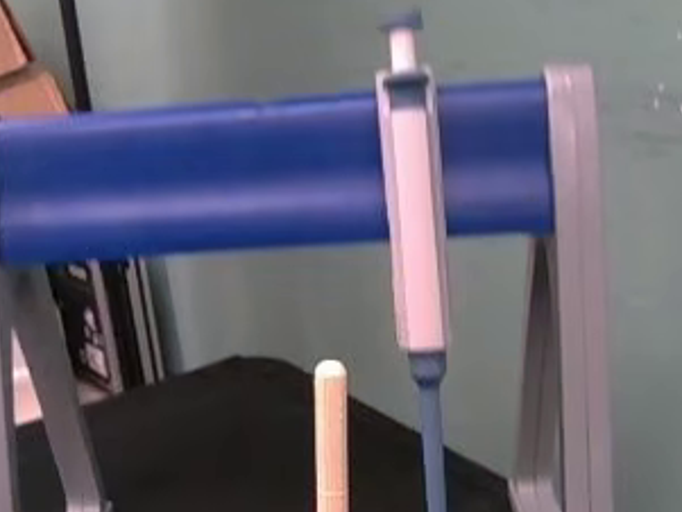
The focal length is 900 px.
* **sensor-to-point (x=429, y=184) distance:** 15.0 inches.
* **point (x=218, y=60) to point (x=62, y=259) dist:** 37.0 inches.
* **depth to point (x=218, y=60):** 51.5 inches.
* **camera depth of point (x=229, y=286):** 57.5 inches.
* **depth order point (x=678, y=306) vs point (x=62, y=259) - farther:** Point (x=678, y=306).
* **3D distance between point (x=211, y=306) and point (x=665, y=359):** 35.1 inches.
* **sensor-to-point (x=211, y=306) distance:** 60.5 inches.
